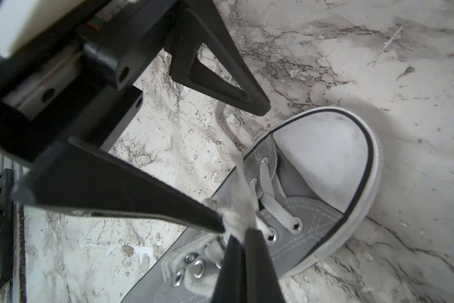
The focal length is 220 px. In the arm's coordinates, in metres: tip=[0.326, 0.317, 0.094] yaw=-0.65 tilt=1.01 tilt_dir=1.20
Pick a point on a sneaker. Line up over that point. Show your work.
Sneaker: pixel (312, 167)
Where the gripper would land: (269, 245)
Error right in the image ≈ 0.031 m
Error up in the image ≈ 0.042 m
Image right, in the arm's axes = (cos(yaw), sin(yaw)) = (cos(-0.65), sin(-0.65)) = (0.796, -0.605)
Image up, in the arm's axes = (-sin(yaw), cos(yaw)) = (0.605, 0.796)
Move = error right · image right + error up · image up = 0.031 · (0.796, -0.605) + 0.042 · (0.605, 0.796) = (0.050, 0.015) m
Target = tip + move = (0.326, 0.317) + (0.050, 0.015) = (0.376, 0.332) m
Length of the move = √(0.050² + 0.015²) = 0.052 m
Lined up to begin with (within 0.02 m)? 0.052 ≥ 0.02, so no
